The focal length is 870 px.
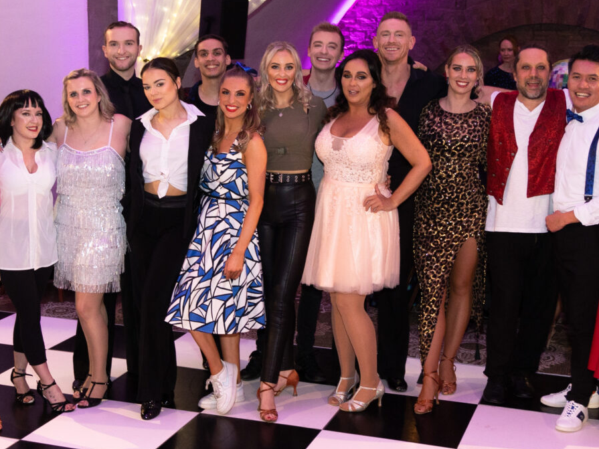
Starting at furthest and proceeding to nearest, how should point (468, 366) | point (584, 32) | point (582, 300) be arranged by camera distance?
point (584, 32) → point (468, 366) → point (582, 300)

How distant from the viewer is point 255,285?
3474 mm

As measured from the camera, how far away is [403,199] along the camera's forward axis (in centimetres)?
341

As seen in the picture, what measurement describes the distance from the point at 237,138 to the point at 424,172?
0.74m

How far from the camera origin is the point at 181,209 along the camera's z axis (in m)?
3.43

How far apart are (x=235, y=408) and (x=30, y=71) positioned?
3.53 m

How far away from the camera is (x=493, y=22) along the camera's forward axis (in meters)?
9.59

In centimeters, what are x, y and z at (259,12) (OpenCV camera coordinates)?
(-38, -199, 819)

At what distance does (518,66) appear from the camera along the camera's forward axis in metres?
3.42

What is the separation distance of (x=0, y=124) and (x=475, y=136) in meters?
1.86

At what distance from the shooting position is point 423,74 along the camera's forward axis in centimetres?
369

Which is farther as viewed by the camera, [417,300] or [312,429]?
[417,300]

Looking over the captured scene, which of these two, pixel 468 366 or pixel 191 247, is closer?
pixel 191 247

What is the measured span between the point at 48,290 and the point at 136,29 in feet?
7.04

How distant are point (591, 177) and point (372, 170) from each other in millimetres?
810

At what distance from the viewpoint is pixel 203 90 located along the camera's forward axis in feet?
12.7

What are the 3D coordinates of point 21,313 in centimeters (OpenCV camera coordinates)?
(-111, 36, 347)

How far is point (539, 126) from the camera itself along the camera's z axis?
3355 millimetres

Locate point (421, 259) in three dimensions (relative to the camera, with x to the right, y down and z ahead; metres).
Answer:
(0.50, 0.14, 3.56)

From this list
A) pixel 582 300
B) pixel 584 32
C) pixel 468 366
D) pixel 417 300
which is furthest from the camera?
pixel 584 32

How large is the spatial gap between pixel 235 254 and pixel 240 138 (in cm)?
45

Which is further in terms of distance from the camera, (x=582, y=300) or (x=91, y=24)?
(x=91, y=24)

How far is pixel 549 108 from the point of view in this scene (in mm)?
3369
